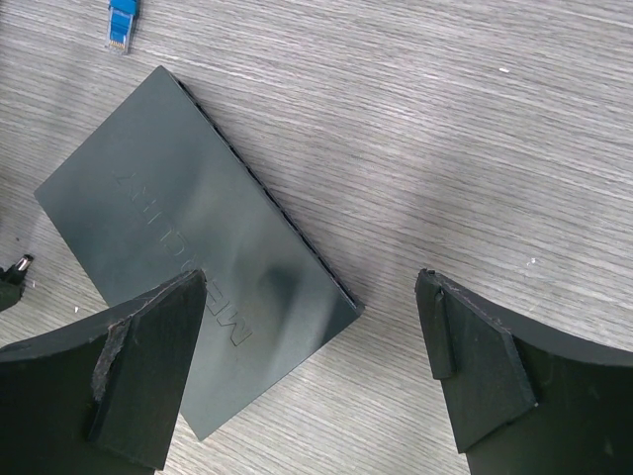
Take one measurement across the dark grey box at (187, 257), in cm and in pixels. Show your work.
True size ≈ 15.6 cm
Edges: (90, 136), (283, 375)
Apparent size = sqrt((283 - 90)^2 + (375 - 136)^2) = 307 px
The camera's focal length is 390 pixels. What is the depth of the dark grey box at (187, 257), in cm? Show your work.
Depth = focal length * true size / apparent size = 390 * 15.6 / 307 = 19.8 cm
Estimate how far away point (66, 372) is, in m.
0.07
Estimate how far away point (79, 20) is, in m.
0.23
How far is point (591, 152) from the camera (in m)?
0.17
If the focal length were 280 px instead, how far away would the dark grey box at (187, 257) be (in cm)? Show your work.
Depth = focal length * true size / apparent size = 280 * 15.6 / 307 = 14.2 cm
